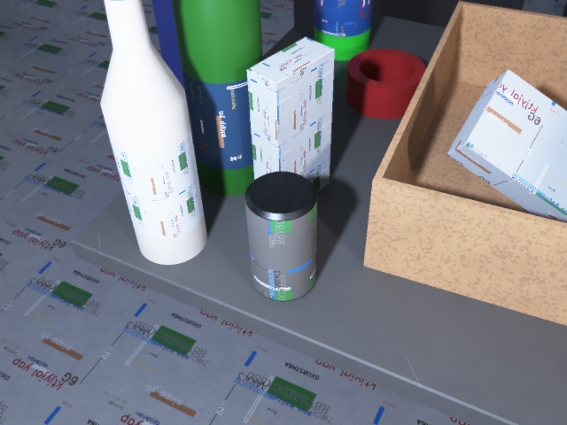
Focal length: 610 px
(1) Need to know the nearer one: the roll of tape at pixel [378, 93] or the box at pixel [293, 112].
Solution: The box.
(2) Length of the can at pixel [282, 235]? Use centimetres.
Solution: 13.1 centimeters.
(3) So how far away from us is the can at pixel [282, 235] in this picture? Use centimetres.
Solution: 54.5 centimeters.
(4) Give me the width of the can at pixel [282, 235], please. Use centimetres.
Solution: 6.3 centimeters.
